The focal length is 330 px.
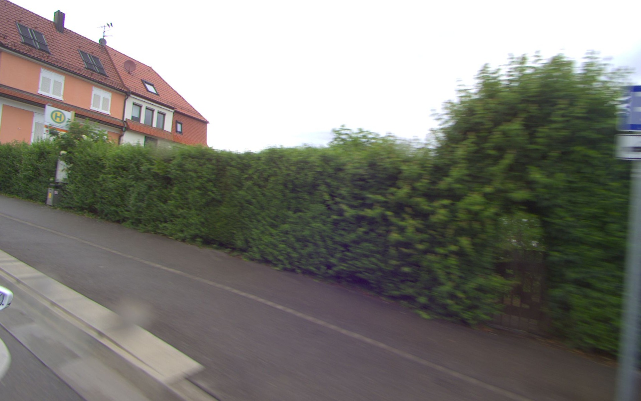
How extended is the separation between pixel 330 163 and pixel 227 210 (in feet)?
8.87

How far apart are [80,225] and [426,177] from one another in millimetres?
8738

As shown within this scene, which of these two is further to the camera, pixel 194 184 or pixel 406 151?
pixel 194 184

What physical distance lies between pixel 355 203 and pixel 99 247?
506 centimetres

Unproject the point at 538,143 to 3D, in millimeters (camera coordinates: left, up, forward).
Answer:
(-3032, 886, 4616)

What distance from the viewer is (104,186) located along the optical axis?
984 cm

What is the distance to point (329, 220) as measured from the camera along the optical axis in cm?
609

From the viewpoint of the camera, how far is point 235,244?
7.37 metres

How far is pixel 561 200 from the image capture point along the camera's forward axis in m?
4.57

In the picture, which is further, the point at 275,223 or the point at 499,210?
the point at 275,223

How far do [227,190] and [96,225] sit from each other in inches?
170

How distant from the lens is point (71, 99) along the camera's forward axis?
24389mm

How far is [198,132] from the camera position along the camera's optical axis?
35324 millimetres

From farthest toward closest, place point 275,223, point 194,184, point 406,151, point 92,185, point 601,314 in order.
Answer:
point 92,185 → point 194,184 → point 275,223 → point 406,151 → point 601,314

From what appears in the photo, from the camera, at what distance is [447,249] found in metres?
5.11

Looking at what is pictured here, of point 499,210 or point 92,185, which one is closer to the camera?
point 499,210

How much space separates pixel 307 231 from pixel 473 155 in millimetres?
3151

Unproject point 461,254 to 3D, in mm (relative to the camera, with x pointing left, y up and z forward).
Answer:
(-2163, -664, 5111)

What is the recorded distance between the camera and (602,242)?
14.4 feet

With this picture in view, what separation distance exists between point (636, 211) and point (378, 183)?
11.2ft

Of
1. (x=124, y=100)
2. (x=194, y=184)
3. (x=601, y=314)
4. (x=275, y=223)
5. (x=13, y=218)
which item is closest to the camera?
(x=601, y=314)

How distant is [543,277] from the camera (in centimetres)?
537

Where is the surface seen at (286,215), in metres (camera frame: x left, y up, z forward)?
(0.70, -0.11, 6.60)
